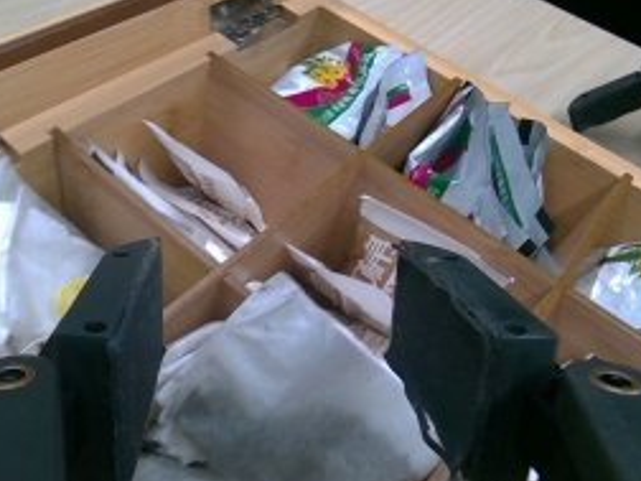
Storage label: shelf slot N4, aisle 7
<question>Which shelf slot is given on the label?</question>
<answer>N4</answer>
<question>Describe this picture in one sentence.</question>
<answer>A dark two-fingered gripper is held over an open box with compartments that hold tea bags and small packets.</answer>
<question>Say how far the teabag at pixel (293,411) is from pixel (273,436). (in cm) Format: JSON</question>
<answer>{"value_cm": 0.7}</answer>
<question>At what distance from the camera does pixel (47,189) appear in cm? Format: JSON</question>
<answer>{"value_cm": 16.5}</answer>
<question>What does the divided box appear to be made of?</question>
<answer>Wood</answer>
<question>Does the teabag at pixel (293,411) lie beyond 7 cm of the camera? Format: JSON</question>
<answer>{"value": true}</answer>
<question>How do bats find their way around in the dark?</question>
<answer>Most bats make high-pitched sounds and listen for the echoes.</answer>
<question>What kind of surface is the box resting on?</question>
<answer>A light wood-look tabletop</answer>
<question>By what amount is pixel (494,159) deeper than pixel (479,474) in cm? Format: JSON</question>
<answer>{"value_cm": 11.8}</answer>
